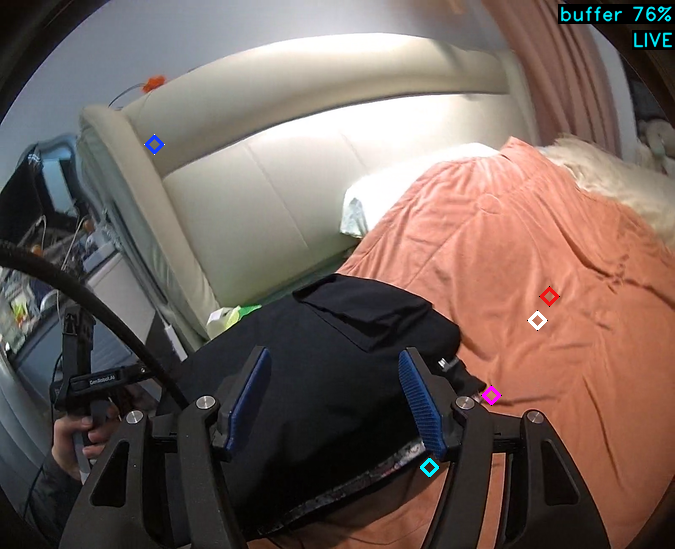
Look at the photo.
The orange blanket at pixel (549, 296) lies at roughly 277 mm from the camera.
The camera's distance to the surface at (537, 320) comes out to 261 mm.
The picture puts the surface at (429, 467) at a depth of 193 mm.
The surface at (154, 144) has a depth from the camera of 484 mm.
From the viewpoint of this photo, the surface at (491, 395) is 219 mm away.
